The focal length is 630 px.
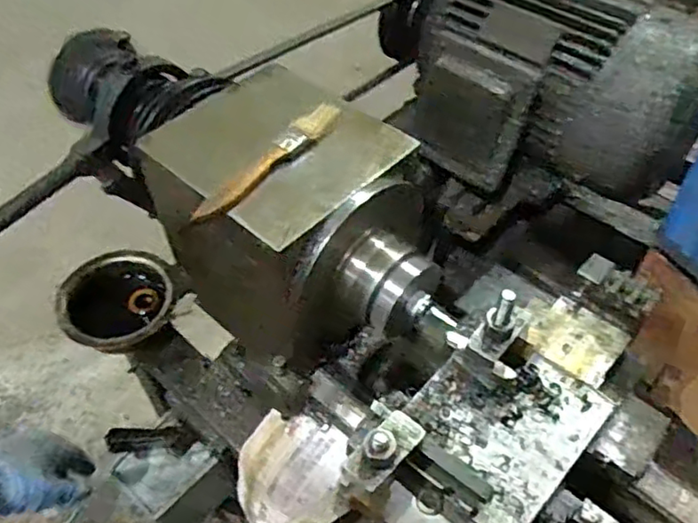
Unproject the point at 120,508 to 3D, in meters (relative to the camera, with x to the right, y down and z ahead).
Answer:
(-0.477, 0.514, 1.282)

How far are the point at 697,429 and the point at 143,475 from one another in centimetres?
58.6

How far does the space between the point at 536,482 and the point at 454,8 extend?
519mm

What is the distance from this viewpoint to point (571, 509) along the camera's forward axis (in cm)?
46.3

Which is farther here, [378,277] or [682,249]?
[682,249]

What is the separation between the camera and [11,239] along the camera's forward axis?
156.7 centimetres

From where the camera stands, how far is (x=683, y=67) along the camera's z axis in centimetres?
59.9

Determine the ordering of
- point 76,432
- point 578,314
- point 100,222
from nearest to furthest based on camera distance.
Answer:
point 578,314 → point 76,432 → point 100,222

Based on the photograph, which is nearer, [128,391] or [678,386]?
[678,386]

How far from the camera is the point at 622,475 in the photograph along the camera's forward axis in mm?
501

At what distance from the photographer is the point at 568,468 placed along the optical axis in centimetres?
43.1

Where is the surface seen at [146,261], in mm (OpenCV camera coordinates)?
(-241, 0, 740)

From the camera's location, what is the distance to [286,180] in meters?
0.470

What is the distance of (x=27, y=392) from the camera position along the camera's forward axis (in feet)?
4.931

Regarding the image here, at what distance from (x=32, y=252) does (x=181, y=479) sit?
3.930 ft

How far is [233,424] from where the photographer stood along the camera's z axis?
687 millimetres

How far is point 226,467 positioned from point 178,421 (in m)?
0.075

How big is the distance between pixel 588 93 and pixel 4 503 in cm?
63.7

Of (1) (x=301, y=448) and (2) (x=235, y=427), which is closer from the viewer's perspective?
(1) (x=301, y=448)

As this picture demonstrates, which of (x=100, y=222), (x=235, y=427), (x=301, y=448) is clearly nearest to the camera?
(x=301, y=448)

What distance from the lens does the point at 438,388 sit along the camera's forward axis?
464 millimetres

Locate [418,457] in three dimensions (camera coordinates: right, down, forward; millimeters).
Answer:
(46, 132, 418)

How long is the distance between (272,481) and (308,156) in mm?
340
